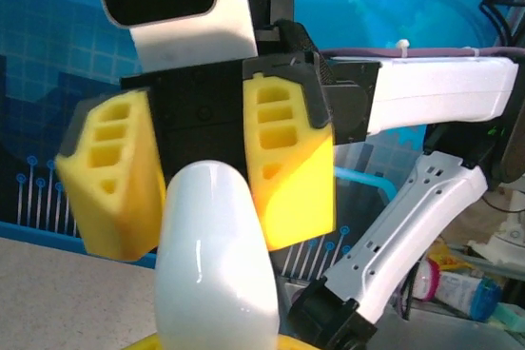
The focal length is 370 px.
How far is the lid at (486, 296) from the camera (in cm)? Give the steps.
Actual size ~ 8.8 cm
Opposite edges: (475, 320), (494, 281)
Apparent size = sqrt((494 - 475)**2 + (320 - 281)**2) = 43 px
Depth = focal length * actual size / apparent size = 370 * 8.8 / 43 = 75.7 cm
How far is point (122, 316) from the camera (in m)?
0.533
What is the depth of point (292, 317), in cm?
43.1
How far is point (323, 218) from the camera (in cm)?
10.8
